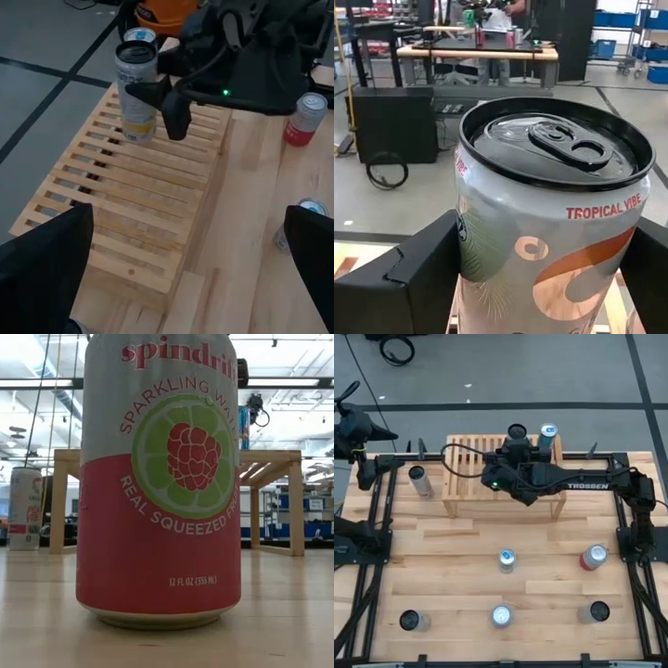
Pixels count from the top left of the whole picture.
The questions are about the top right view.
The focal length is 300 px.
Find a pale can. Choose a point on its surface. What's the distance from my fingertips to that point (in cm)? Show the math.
Where the fingertips would meet: pixel (541, 220), depth ≈ 10.9 cm
Pale can: pixel (549, 222), depth ≈ 7.0 cm
Ahead = object depth - fingertip depth = 7.0 - 10.9 = -3.9 cm
Right of the fingertips ≈ -0.2 cm
Down from the fingertips ≈ -0.6 cm
Straight-line distance = sqrt(ahead^2 + right^2 + down^2) = sqrt((-3.9)^2 + (-0.2)^2 + (-0.6)^2) = 4.0 cm
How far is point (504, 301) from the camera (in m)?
0.084
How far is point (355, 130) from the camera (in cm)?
219.9
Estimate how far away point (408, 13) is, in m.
2.898
